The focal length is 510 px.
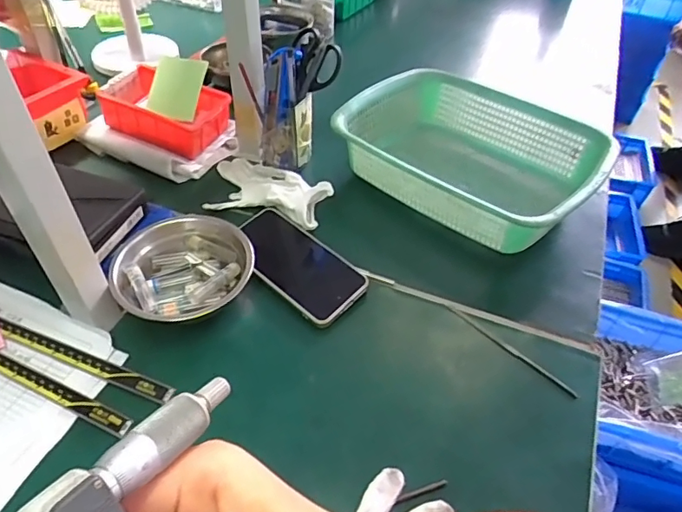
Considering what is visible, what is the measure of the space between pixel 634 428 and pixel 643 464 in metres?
0.076

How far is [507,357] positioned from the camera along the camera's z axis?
18.70 inches

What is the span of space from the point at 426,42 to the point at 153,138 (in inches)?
41.94

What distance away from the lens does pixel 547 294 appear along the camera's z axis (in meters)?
0.541

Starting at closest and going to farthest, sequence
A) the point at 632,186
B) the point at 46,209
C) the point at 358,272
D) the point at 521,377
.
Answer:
1. the point at 46,209
2. the point at 521,377
3. the point at 358,272
4. the point at 632,186

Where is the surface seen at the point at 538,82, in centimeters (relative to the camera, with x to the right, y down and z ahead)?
(42.0, -37.0, 109.2)

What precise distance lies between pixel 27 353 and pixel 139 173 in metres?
0.274

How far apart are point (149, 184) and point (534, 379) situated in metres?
0.500

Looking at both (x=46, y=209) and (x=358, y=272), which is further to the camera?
(x=358, y=272)

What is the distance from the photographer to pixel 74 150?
0.665 meters

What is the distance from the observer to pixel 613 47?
2.837 feet

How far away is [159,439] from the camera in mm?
180

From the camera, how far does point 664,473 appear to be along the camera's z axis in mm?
865

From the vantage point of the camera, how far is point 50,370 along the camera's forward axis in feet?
1.475

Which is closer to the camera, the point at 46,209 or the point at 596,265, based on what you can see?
the point at 46,209

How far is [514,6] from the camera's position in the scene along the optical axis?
114.7 centimetres

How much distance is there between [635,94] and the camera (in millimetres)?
1515

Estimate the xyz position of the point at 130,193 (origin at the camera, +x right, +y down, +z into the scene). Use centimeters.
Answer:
(-20.9, -6.2, 51.1)

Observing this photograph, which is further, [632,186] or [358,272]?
[632,186]

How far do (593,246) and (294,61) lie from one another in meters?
0.387

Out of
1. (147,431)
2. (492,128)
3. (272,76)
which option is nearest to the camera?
(147,431)

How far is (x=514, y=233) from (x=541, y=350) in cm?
11.5

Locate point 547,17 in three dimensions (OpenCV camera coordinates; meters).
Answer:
(0.427, -0.494, 1.066)
